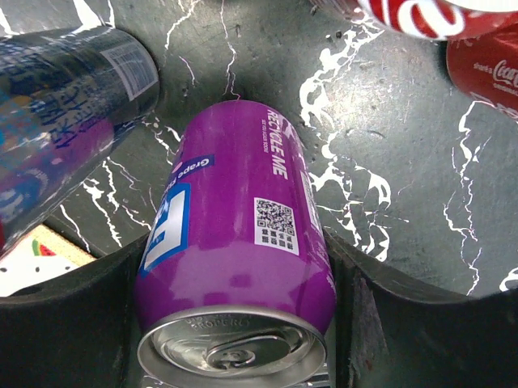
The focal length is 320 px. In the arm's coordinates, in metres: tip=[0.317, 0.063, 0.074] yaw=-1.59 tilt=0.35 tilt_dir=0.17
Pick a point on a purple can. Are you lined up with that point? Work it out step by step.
Purple can: pixel (236, 293)
Going straight down, the gripper lands at: (242, 232)
Gap right in the image ≈ 0.005 m
Gap up in the image ≈ 0.029 m, ignoring height (the point only appears below the landing spot because of the viewpoint)
Image right, in the arm's axes = (cos(yaw), sin(yaw)) = (cos(-1.59), sin(-1.59)) = (-0.019, -1.000)
Image up, in the arm's axes = (-sin(yaw), cos(yaw)) = (1.000, -0.019)
Move = gap right × image right + gap up × image up = 0.005 × (-0.019, -1.000) + 0.029 × (1.000, -0.019) = (0.029, -0.006) m
Goal = tip + move = (0.317, 0.063) + (0.029, -0.006) = (0.346, 0.057) m
Distance to move = √(0.029² + (-0.006)²) = 0.030 m
Lined up (within 0.02 m)? 0.030 ≥ 0.02, so no
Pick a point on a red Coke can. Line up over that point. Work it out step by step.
Red Coke can: pixel (426, 19)
Going straight down, the gripper lands at: (242, 232)
Gap right in the image ≈ 0.042 m
Gap up in the image ≈ 0.089 m
Image right, in the arm's axes = (cos(yaw), sin(yaw)) = (cos(-1.59), sin(-1.59)) = (-0.019, -1.000)
Image up, in the arm's axes = (-sin(yaw), cos(yaw)) = (1.000, -0.019)
Move = gap right × image right + gap up × image up = 0.042 × (-0.019, -1.000) + 0.089 × (1.000, -0.019) = (0.088, -0.044) m
Goal = tip + move = (0.317, 0.063) + (0.088, -0.044) = (0.405, 0.019) m
Distance to move = √(0.088² + (-0.044)²) = 0.098 m
Lined up before moving (within 0.02 m)? 0.098 ≥ 0.02, so no
